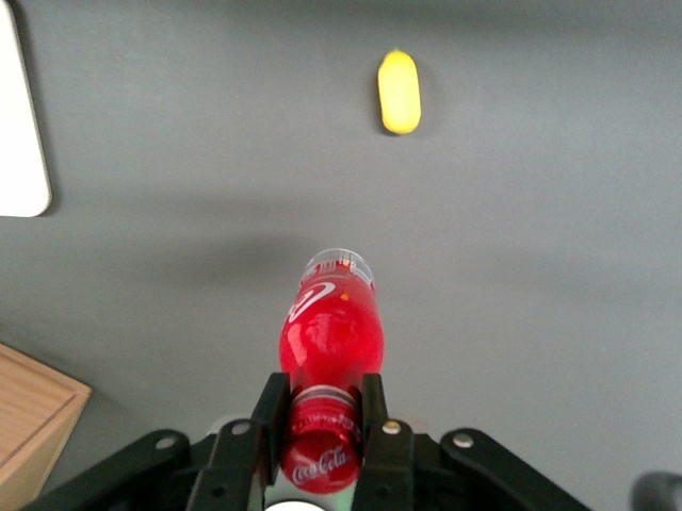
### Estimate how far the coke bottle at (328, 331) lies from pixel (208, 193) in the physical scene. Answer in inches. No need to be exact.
16 inches

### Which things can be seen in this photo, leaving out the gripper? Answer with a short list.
Red Coca-Cola bottle, small yellow oblong object, white object with a rounded corner, wooden box or block, grey surface

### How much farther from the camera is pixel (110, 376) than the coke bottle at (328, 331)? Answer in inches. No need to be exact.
18 inches

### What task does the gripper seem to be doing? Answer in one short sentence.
It seems to be grasping a red Coca-Cola bottle.

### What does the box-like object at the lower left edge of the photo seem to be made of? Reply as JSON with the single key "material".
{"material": "wood"}

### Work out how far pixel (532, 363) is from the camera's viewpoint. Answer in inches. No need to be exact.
24 inches

